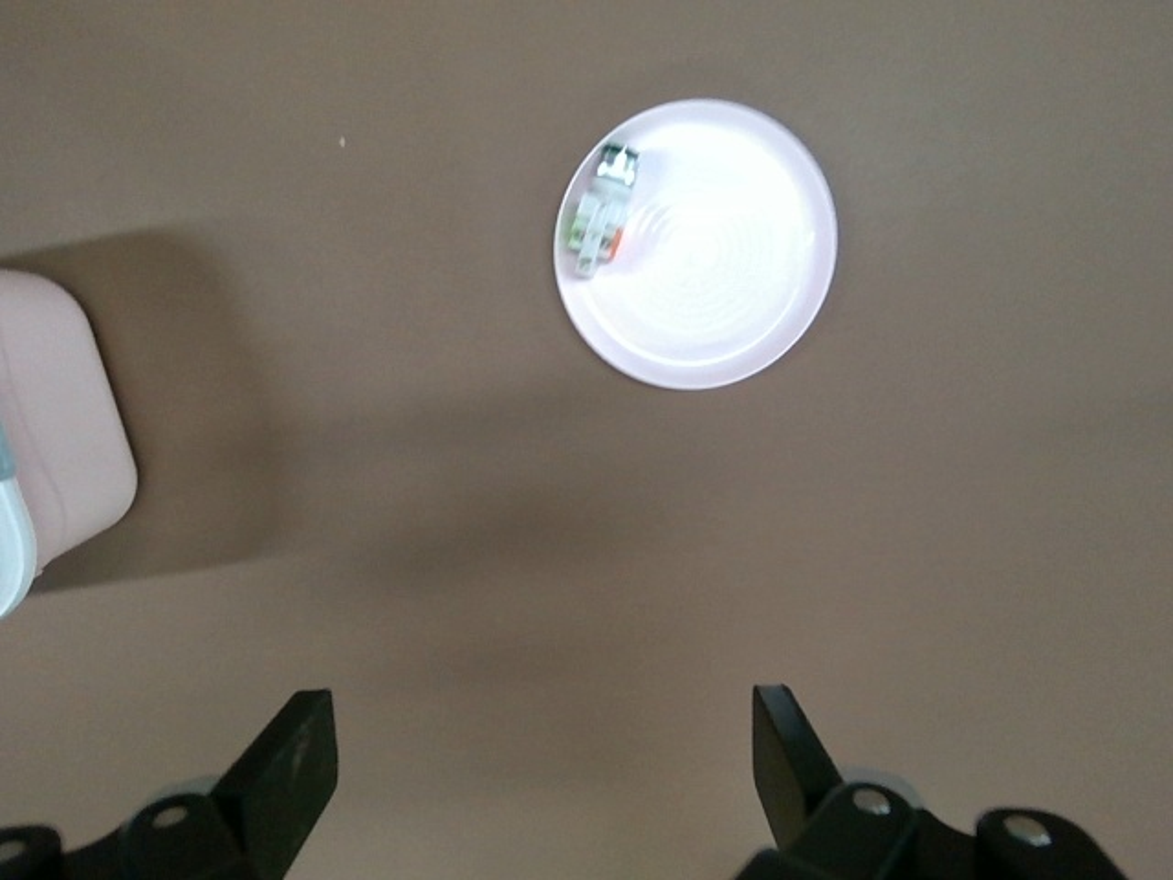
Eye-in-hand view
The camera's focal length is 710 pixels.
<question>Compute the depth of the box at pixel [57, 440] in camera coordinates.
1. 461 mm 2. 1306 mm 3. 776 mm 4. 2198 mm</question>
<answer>1</answer>
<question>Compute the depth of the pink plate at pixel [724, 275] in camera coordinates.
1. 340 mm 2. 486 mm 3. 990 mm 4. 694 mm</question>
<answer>2</answer>
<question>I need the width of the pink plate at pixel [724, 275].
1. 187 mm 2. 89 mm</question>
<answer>1</answer>
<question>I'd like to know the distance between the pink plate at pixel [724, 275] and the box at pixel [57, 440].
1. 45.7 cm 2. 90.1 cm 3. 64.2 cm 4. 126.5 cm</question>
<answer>1</answer>
